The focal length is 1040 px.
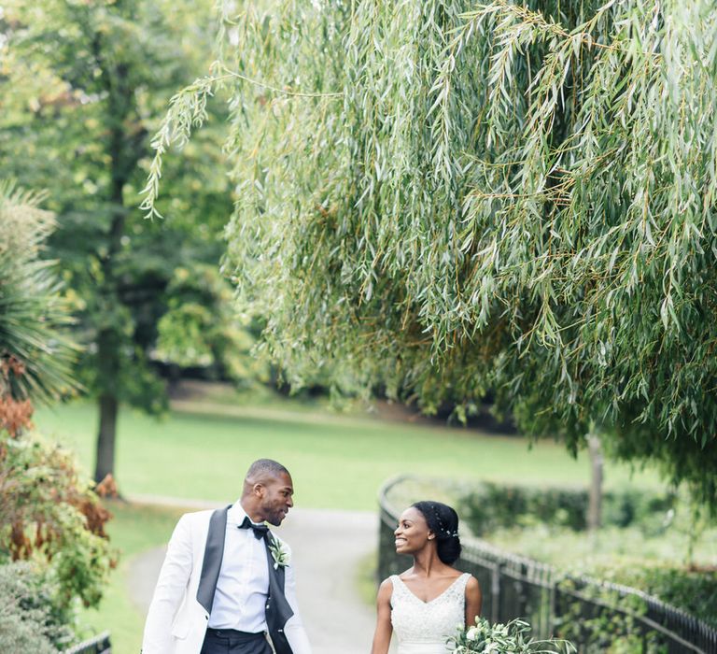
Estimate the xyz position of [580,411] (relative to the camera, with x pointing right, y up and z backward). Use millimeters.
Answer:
(1459, -556, -6820)

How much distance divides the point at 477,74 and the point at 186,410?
4682 centimetres

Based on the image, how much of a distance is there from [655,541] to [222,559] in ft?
50.1

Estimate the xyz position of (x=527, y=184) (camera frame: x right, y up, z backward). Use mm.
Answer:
(915, 769, -5598)

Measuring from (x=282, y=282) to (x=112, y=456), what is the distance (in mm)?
16104

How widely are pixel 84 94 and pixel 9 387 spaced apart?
43.6 feet

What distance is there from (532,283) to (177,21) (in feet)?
57.2

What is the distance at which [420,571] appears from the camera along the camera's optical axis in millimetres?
5355

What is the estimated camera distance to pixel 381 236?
20.3ft

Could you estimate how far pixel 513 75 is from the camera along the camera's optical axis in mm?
6020

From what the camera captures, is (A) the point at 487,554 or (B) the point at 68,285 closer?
(A) the point at 487,554

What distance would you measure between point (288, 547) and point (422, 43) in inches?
116

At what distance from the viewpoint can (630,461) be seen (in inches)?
411

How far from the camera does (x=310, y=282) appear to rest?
7074 mm

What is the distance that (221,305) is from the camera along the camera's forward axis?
21.8m

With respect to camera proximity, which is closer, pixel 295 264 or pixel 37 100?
pixel 295 264

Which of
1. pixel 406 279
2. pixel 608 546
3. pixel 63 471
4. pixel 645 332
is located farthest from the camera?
pixel 608 546

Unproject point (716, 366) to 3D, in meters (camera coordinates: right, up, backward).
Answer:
(1.87, -0.21, -5.41)

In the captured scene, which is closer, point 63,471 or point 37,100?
point 63,471

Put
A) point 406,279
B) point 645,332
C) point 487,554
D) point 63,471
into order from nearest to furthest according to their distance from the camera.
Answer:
1. point 645,332
2. point 406,279
3. point 63,471
4. point 487,554

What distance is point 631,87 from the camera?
5.33 meters

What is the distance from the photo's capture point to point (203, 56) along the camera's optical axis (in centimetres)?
2081

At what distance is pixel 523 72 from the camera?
6277 millimetres
